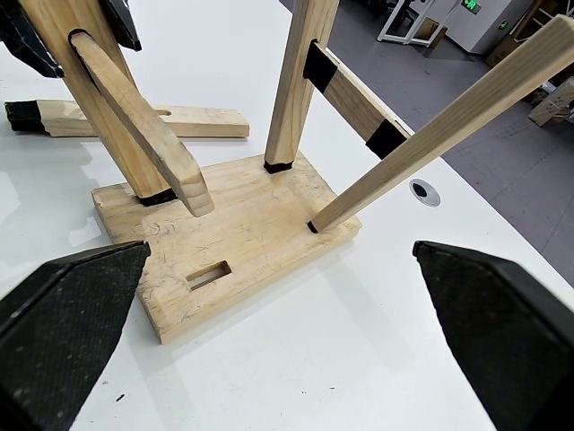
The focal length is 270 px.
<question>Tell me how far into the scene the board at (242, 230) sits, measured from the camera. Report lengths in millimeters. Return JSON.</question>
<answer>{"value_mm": 251}</answer>
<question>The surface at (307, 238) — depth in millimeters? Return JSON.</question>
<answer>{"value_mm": 271}</answer>
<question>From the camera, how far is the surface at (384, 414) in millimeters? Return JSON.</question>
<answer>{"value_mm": 232}</answer>
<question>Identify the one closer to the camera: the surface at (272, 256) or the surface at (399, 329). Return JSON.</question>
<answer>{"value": "surface at (272, 256)"}</answer>
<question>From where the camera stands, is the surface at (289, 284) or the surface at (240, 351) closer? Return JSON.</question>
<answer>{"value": "surface at (240, 351)"}</answer>
